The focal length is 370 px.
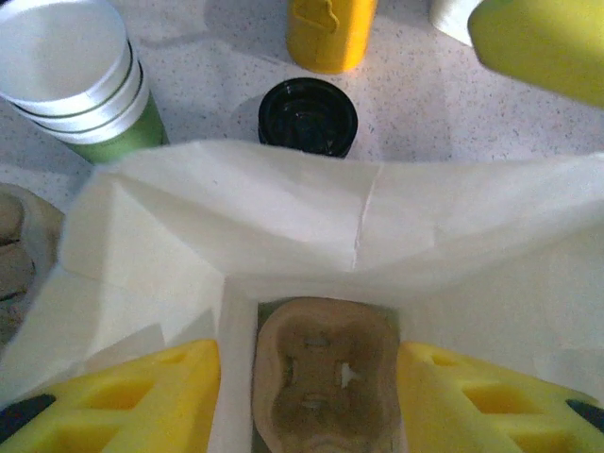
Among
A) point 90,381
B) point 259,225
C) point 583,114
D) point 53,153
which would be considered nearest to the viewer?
point 90,381

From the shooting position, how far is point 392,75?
400mm

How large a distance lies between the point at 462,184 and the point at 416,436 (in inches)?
2.14

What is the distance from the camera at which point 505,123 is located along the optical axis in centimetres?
38.6

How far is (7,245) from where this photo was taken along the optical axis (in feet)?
0.935

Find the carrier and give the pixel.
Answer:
(321,401)

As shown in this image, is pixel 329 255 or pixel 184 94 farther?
pixel 184 94

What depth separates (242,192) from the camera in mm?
82

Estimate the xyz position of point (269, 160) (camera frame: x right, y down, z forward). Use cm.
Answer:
(-0.6, -1.3, 7.3)

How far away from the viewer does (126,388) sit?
7.1 cm

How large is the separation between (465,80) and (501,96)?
4.2cm

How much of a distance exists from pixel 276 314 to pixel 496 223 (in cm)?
19.0

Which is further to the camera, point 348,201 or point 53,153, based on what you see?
point 53,153

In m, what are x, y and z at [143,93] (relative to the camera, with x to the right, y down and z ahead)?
(-0.113, -0.094, 0.260)

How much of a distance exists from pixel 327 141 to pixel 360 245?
25.4cm

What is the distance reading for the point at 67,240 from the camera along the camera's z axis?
7.3cm

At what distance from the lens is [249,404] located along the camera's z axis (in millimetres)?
238

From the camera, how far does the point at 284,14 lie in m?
0.421
